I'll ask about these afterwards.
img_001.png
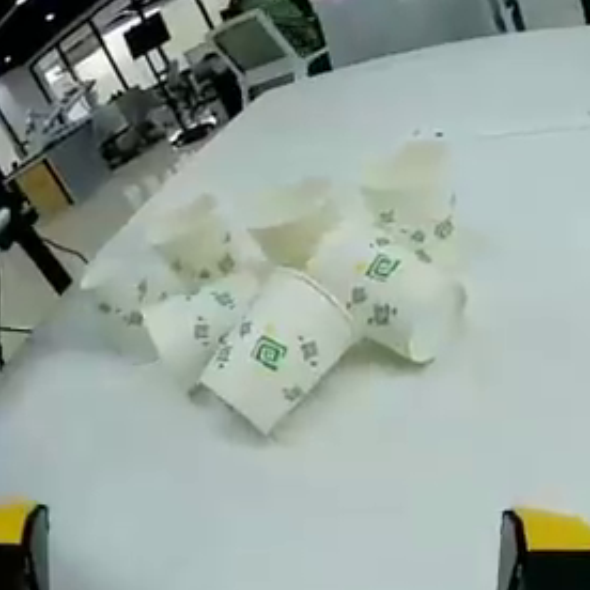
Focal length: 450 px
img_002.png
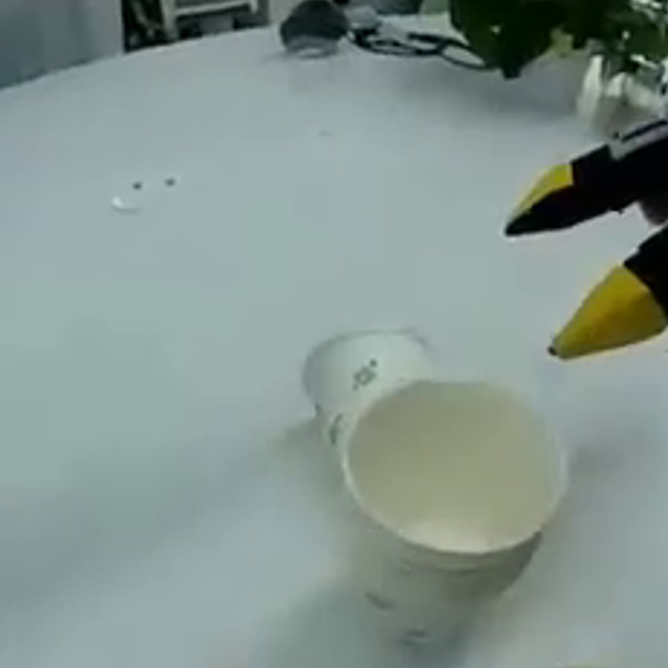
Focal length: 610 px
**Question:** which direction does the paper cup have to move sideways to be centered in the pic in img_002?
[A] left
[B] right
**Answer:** [A] left

